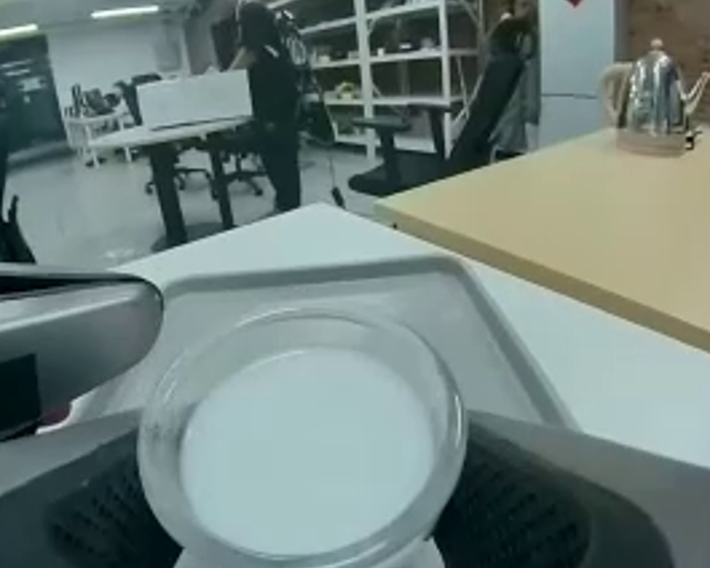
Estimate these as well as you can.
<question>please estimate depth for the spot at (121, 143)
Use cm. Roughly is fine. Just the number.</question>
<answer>170</answer>
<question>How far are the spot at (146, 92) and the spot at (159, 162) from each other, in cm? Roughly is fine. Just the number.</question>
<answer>38</answer>
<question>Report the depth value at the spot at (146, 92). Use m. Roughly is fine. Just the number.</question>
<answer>1.77</answer>
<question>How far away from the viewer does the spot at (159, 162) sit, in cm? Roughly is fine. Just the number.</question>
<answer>192</answer>
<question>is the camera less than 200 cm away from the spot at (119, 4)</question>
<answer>No.</answer>
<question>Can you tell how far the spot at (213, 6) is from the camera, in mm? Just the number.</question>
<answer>1698</answer>
